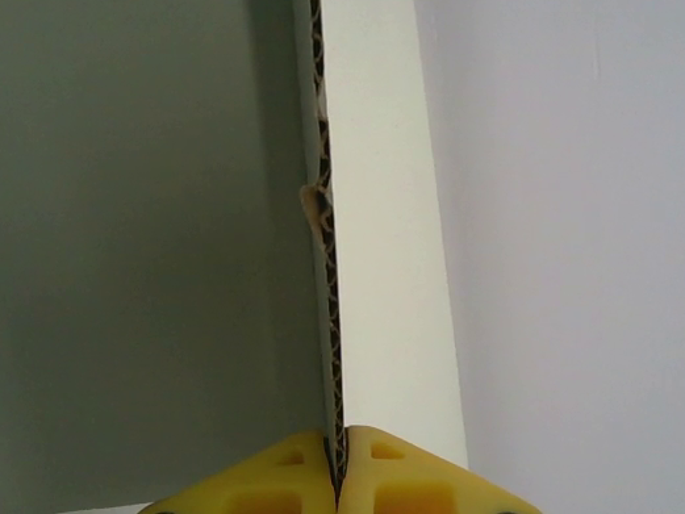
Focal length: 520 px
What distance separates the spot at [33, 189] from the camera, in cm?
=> ~9.3 cm
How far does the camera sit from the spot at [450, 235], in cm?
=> ~45.4 cm
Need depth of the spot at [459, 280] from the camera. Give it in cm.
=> ~46.6 cm
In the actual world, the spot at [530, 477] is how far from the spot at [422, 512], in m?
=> ~0.501 m
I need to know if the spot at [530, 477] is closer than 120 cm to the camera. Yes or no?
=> Yes
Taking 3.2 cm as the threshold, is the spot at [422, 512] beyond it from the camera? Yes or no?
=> Yes
